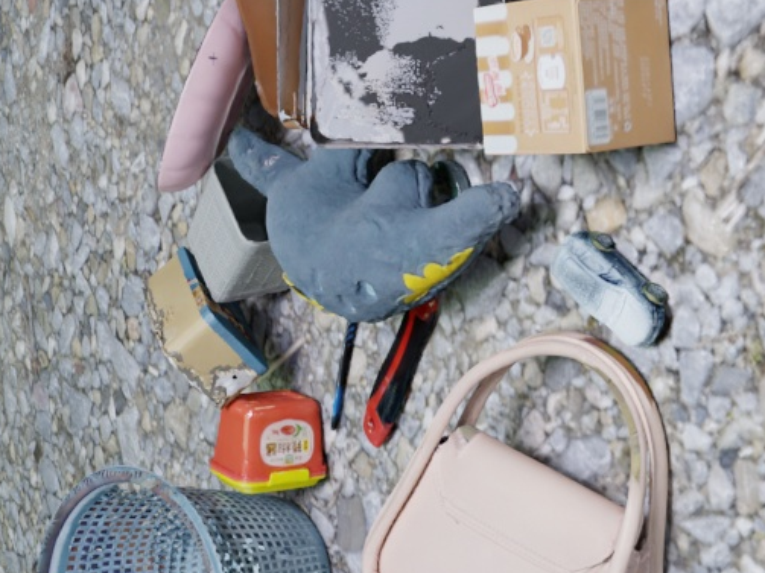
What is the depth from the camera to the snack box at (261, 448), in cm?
124.4
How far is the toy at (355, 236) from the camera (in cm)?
104.7
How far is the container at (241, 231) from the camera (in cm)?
121.4
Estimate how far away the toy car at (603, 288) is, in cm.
88.8
